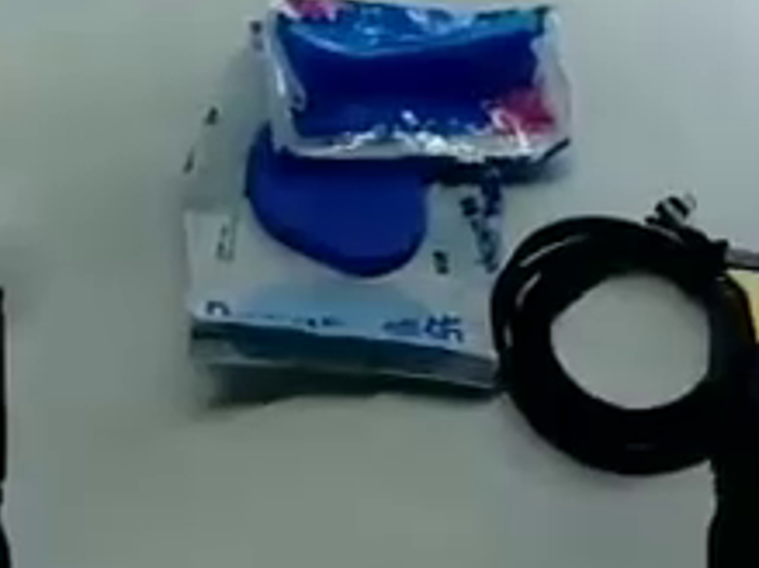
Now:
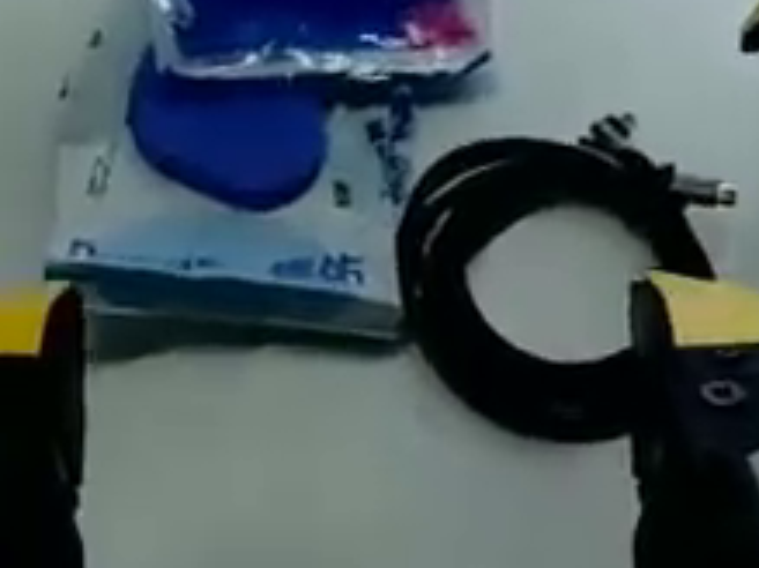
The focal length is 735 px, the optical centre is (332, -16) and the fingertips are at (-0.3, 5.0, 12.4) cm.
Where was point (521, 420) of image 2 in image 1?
[601, 458]
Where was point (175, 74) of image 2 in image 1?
[291, 153]
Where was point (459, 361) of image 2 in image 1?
[545, 408]
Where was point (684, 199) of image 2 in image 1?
[736, 268]
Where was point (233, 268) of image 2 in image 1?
[352, 326]
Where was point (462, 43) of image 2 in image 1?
[543, 129]
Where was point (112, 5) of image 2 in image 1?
[224, 84]
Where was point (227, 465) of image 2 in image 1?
[343, 495]
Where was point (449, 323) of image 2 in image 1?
[536, 375]
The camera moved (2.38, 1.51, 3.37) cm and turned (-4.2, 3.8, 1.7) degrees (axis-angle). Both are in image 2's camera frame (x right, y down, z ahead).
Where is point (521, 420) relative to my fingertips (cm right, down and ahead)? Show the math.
Same point in image 1: (601, 458)
Lens distortion: too large to triangulate
Depth ≈ 16.8 cm
Right of the camera ≈ 5.1 cm
Down from the camera ≈ 11.8 cm
From the fingertips = (right, down, depth) - fingertips = (5.1, 11.8, 16.8) - (-0.3, 5.0, 12.4) = (5.4, 6.8, 4.4) cm
If I closed now, would that point be between the fingertips? no
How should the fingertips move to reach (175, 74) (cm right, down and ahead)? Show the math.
Same point in image 1: (291, 153)
Lens distortion: small
Without the rotation = (291, 153) rotated by (4.2, -3.8, -1.7) degrees = (247, 100)
Shift in x = 247 - 175 = 72 px
Pixels from centre = 247 - 332 = -85 px
Depth = (focal length × move right - pixels from centre × move ahead) / shift = (735 × 2.38 - (-85) × 3.37) / 72 = (1749.3 - (-286.45)) / 72 = 2035.75 / 72 = 28.3 cm
Right of the camera ≈ -6.2 cm
Down from the camera ≈ 3.5 cm
From the fingertips = (right, down, depth) - fingertips = (-6.2, 3.5, 28.3) - (-0.3, 5.0, 12.4) = (-5.9, -1.5, 15.9) cm
If I closed now, would that point be between the fingertips? no
